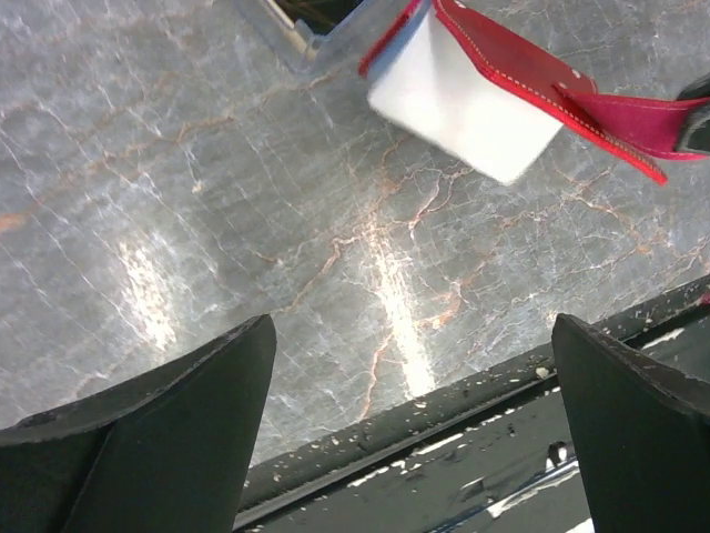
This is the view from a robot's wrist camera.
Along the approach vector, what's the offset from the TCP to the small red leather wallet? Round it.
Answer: 0.05 metres
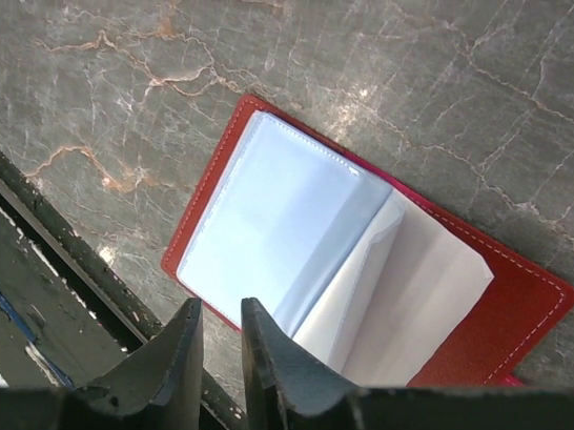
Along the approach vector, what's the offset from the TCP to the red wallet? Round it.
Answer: 0.01 metres
